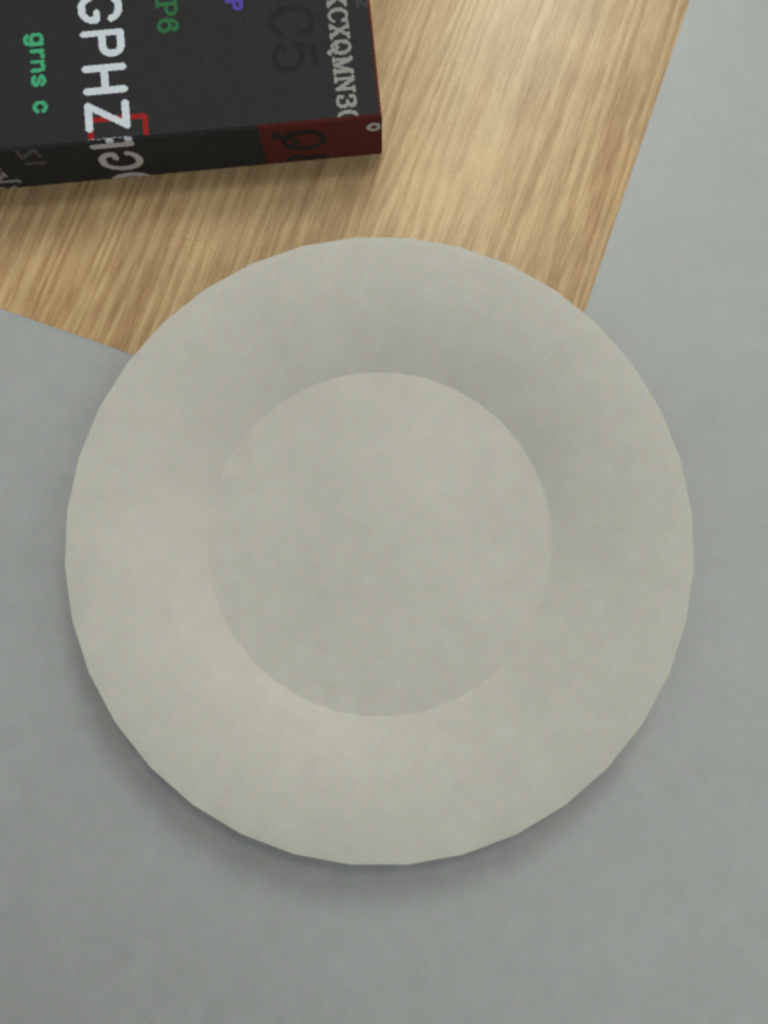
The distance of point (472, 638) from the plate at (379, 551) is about 4.3 centimeters.
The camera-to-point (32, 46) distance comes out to 25.9 centimeters.
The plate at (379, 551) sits 26.3 centimeters from the camera.
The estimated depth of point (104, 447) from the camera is 25.6 centimeters.
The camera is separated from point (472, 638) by 26.0 centimeters.
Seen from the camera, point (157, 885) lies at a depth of 25.6 centimeters.
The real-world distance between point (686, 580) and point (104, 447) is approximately 19.8 centimeters.
